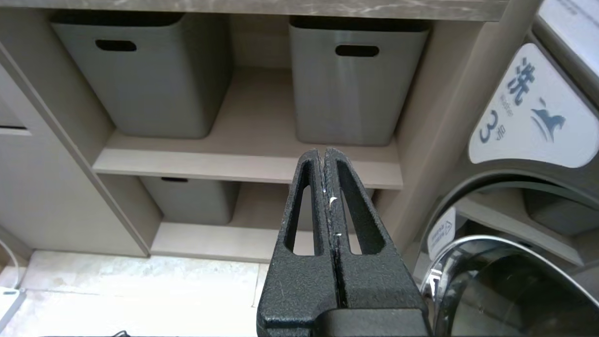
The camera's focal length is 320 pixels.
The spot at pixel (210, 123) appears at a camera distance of 79.4cm.
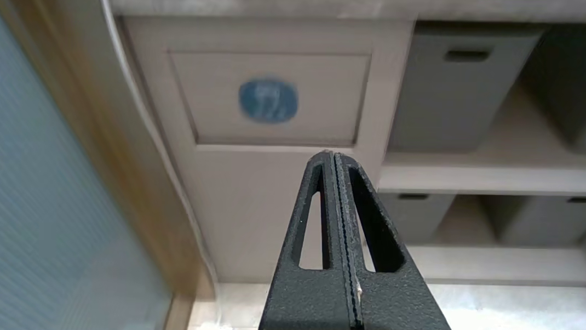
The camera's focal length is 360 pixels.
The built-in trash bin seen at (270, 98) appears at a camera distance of 60.9cm.
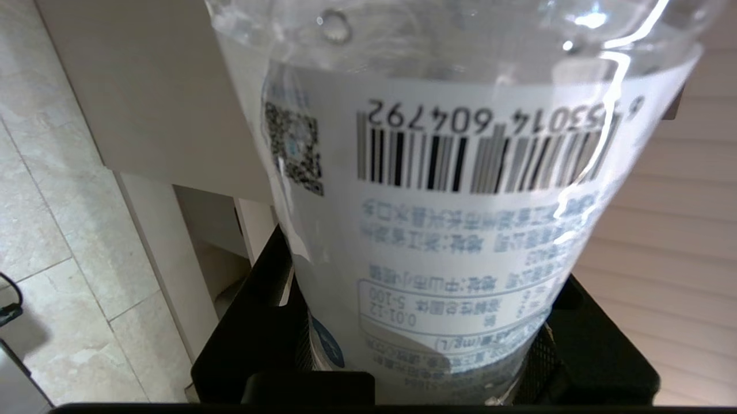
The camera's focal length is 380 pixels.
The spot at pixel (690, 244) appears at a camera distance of 72.1cm.
